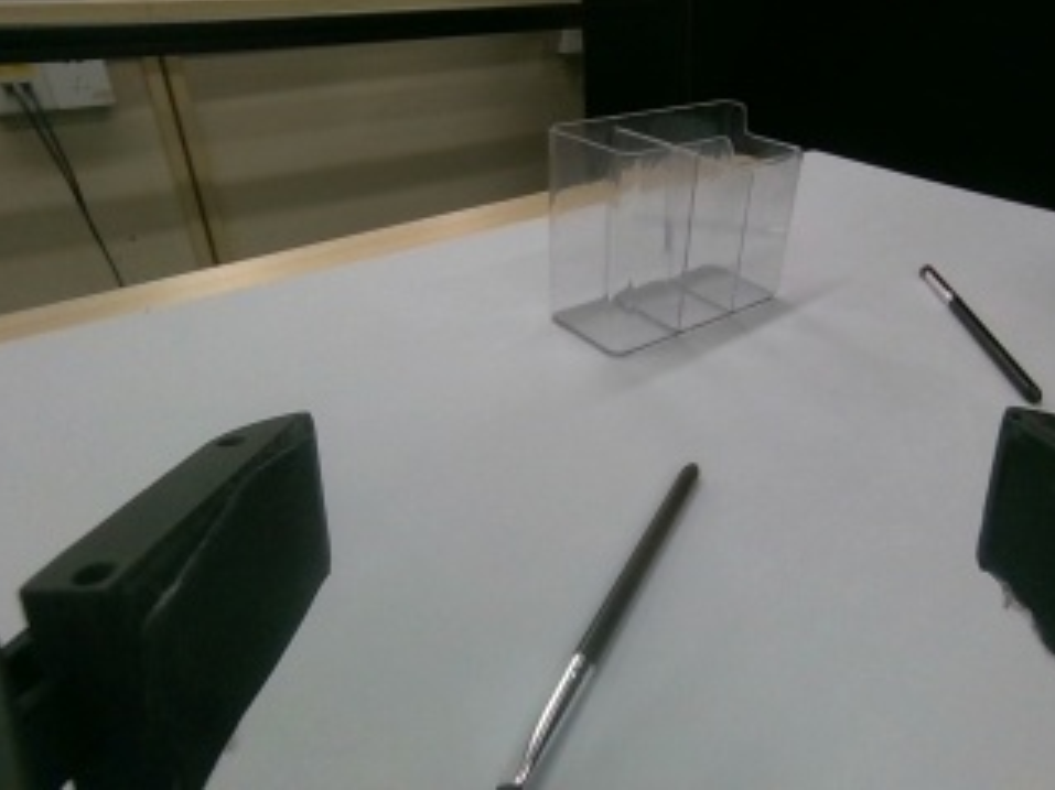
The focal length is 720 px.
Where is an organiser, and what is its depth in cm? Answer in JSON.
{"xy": [673, 186], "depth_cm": 32.7}
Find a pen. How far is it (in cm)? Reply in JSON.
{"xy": [940, 285], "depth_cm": 43.1}
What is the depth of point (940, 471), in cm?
28.8
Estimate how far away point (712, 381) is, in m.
0.340
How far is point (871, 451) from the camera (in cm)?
29.8
